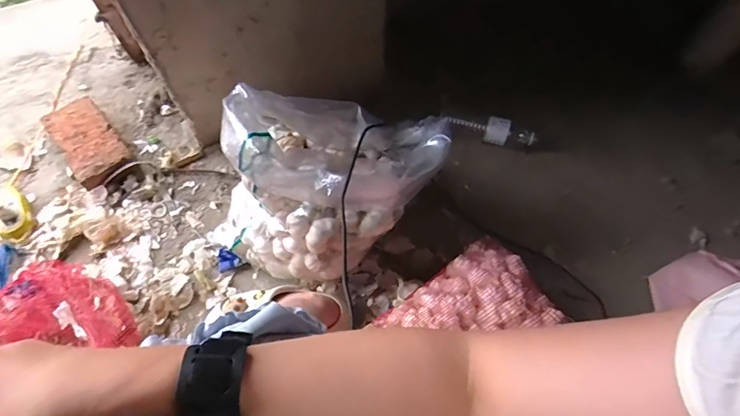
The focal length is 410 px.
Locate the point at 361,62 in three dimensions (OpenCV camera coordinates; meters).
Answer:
(-0.019, -0.319, 0.894)

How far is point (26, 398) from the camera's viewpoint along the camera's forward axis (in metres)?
0.22

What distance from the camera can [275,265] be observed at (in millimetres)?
701

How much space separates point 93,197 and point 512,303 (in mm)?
827

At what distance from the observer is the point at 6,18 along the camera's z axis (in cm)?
131.2

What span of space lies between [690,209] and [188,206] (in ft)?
3.56

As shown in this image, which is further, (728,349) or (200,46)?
(200,46)

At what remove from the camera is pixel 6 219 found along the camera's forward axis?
803 mm

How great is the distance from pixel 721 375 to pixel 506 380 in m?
0.11

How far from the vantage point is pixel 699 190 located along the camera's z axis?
0.89 metres

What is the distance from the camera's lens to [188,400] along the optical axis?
0.762 feet

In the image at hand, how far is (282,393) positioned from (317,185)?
1.055 ft

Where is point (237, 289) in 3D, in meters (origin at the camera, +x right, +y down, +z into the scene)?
(-0.253, 0.155, 0.778)

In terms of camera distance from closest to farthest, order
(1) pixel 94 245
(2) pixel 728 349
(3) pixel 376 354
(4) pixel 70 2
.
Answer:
(2) pixel 728 349, (3) pixel 376 354, (1) pixel 94 245, (4) pixel 70 2

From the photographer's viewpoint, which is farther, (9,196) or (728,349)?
(9,196)

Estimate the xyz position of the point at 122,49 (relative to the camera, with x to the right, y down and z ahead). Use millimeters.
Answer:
(-606, -389, 1001)

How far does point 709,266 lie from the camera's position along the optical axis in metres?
0.76

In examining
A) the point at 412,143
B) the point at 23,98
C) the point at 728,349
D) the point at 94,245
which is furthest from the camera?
the point at 23,98

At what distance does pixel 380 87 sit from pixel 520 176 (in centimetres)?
38.6

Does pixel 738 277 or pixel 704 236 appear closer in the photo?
pixel 738 277

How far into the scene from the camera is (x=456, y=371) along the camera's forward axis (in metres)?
0.27

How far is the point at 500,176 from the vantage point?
2.949ft

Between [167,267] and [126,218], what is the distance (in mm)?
138
